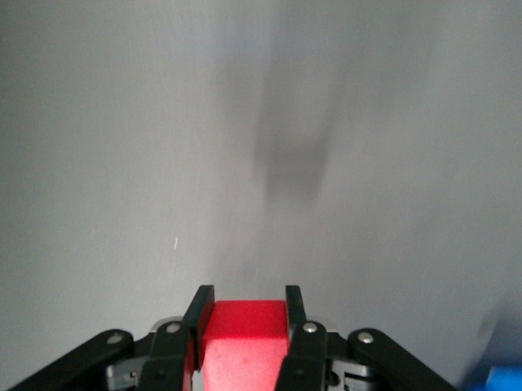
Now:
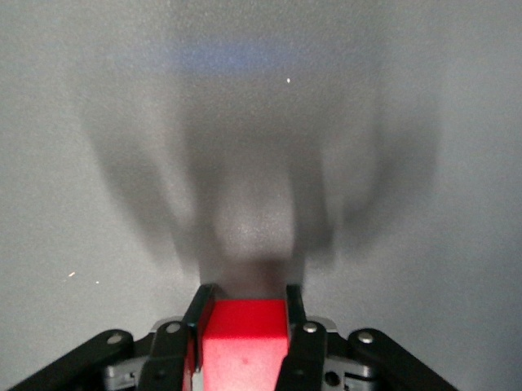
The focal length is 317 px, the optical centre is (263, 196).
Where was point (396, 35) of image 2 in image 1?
hidden
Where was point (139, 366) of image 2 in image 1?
on the gripper
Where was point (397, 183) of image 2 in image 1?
hidden
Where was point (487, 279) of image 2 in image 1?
out of view
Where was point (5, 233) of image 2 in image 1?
hidden
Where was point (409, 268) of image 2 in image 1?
out of view
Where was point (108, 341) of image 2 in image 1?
on the gripper
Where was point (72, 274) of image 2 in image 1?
hidden
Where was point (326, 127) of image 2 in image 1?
hidden
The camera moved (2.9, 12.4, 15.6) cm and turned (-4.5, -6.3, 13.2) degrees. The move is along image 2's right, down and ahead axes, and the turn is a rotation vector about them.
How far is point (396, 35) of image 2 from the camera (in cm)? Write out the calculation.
Match in image 1: hidden, so can't triangulate
Estimated depth ≈ 11.4 cm
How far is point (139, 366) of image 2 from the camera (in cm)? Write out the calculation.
Match in image 1: it moves with the camera, so can't triangulate
Estimated depth ≈ 10.4 cm
